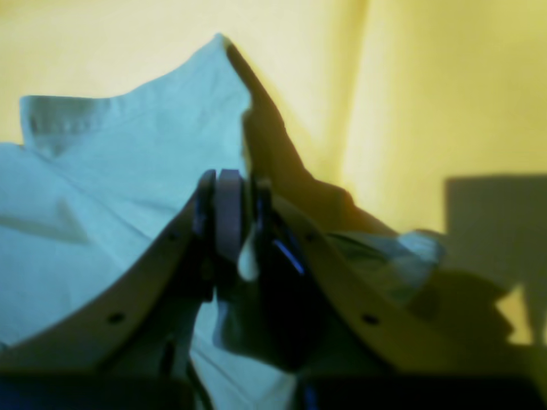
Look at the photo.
> Where along the depth axis is the spot at (118,299), counting from the camera?
~5.9 cm.
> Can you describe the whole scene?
Light blue cloth lies bunched and folded across the left and lower middle of the view, with dark gripper fingers pinching it. The background is a bright yellow surface, with dark shadows falling on it at the right.
> How far away does the point at (44,227) sit from the point where this was shot?
~16.5 cm.
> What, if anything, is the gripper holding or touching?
It is pinching a piece of light blue fabric.
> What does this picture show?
A dark gripper is closed around a piece of light blue fabric above a yellow surface.
> how far the spot at (219,140) from the point at (44,227)
~11.8 cm.
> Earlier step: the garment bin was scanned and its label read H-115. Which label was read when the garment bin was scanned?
H-115
